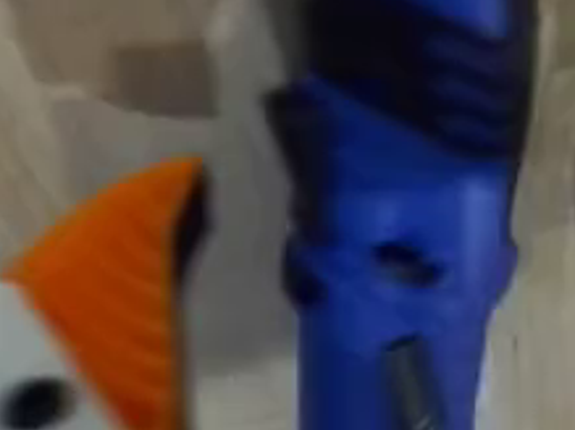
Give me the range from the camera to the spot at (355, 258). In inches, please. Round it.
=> Around 8 in.
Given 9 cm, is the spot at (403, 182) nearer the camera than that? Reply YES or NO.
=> NO.
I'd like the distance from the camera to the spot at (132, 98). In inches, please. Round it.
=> Around 9 in.
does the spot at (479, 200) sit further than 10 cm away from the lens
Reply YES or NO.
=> YES.
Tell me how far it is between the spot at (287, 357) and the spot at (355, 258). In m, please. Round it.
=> Around 0.10 m.
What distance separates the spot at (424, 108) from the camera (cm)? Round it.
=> Around 19 cm.
